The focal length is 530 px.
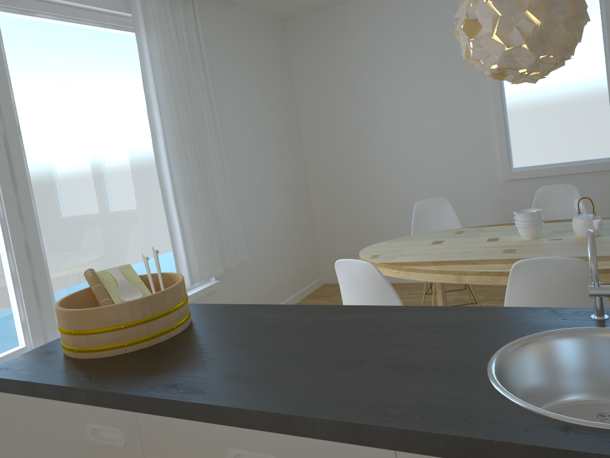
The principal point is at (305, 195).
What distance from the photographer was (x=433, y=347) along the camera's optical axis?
1.16 m

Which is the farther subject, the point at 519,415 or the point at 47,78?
the point at 47,78

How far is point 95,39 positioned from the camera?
331 centimetres

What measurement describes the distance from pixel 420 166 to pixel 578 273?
9.85 feet

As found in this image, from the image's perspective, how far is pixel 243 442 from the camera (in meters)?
1.03

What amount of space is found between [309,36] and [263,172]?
4.88 feet

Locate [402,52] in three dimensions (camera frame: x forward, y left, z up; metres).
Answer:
(4.76, -0.88, 1.29)

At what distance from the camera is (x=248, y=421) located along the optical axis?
1.01 metres

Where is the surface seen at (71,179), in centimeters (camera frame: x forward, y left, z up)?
(306, 136, 9)

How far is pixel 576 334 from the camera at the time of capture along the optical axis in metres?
1.13

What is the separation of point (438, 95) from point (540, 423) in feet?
13.5

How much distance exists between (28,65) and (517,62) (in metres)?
2.58

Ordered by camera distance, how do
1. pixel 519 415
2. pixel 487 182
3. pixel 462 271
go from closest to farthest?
pixel 519 415, pixel 462 271, pixel 487 182

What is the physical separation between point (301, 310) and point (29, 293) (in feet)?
6.07

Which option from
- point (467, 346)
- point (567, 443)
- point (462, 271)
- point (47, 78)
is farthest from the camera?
point (47, 78)

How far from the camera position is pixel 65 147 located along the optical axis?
10.0 ft

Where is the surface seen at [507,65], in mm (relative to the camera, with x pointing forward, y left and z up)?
(2604, -1002, 640)

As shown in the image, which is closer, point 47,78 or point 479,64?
point 479,64

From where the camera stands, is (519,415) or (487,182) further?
(487,182)

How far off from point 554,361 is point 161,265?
293 cm

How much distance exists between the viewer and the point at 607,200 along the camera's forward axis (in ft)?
13.7

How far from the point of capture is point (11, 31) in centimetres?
282

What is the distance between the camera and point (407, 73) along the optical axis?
4770mm
